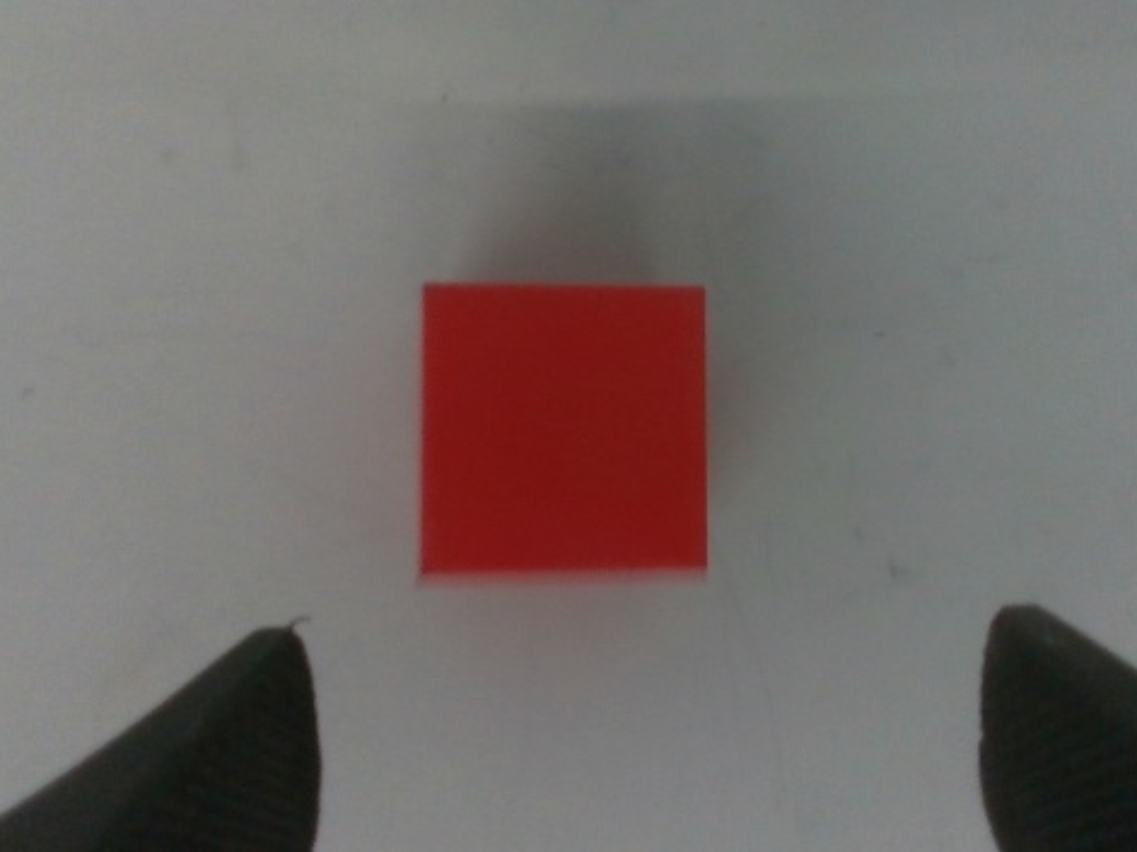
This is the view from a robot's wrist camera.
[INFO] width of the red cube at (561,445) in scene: 2 in
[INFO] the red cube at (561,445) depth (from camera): 7 in
